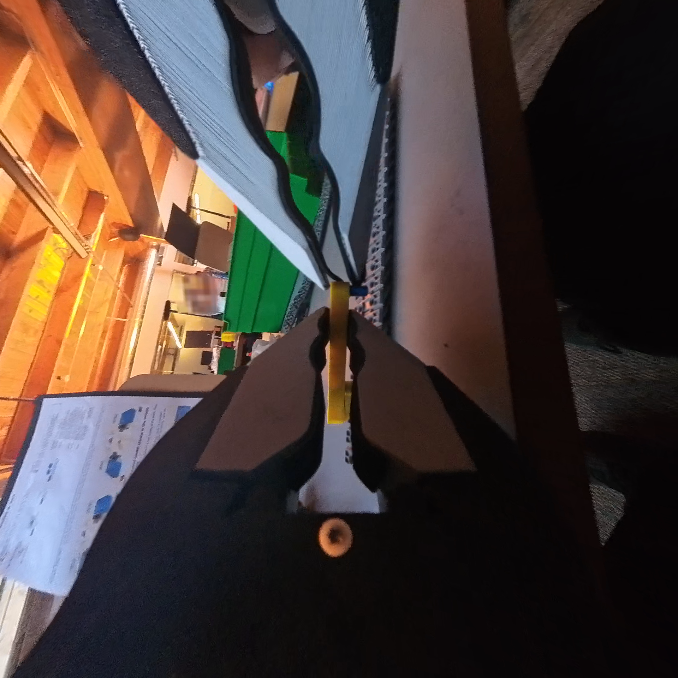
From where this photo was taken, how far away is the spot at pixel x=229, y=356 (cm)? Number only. 207.9
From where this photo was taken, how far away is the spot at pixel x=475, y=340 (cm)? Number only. 11.0
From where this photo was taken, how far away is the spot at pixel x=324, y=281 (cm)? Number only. 12.1
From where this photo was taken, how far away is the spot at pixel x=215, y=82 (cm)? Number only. 8.2
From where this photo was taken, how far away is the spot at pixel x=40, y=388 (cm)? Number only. 432.9
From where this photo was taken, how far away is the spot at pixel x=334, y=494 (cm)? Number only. 20.8
